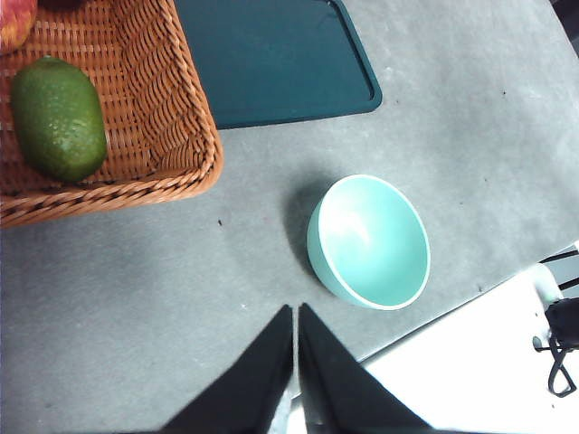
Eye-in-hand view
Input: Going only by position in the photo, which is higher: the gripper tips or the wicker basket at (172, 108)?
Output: the wicker basket at (172, 108)
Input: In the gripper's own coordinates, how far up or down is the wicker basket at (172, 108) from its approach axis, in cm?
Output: up: 3.9 centimetres
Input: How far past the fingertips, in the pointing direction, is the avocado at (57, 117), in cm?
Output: 14.6 centimetres
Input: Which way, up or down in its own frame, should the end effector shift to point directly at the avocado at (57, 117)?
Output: up
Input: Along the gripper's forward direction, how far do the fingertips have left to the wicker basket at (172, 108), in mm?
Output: 219 millimetres
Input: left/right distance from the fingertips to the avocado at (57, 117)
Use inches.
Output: left: 5.6 inches
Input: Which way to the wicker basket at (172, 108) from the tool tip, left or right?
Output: left
